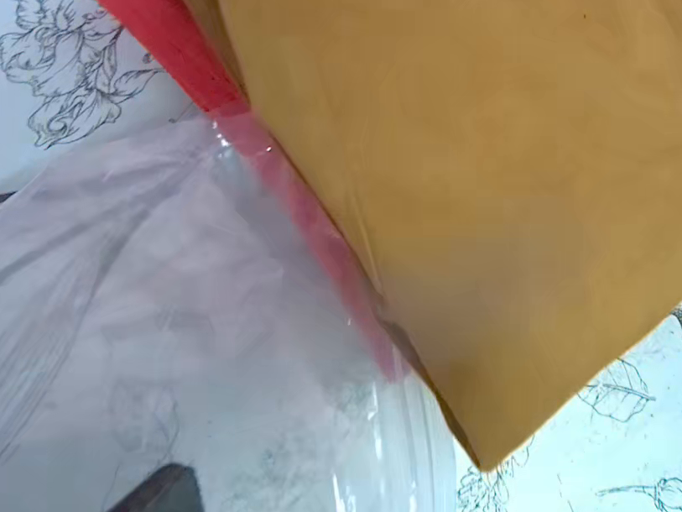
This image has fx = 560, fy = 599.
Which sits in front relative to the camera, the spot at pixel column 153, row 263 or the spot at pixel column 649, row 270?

spot at pixel column 649, row 270

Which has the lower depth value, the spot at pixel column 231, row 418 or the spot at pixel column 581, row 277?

spot at pixel column 581, row 277

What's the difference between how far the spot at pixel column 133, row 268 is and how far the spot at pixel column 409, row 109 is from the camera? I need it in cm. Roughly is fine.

16

